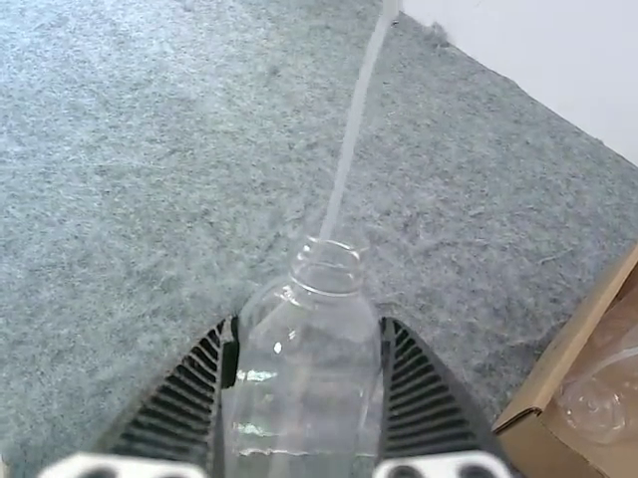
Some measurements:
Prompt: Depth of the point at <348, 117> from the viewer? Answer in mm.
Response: 394 millimetres

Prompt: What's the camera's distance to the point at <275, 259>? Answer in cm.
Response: 29.4 centimetres

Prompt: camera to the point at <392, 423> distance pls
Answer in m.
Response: 0.092 metres

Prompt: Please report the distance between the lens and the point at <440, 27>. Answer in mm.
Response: 517 millimetres

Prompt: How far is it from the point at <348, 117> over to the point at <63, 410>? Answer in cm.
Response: 29.8 centimetres

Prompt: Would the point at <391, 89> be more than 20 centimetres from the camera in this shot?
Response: Yes

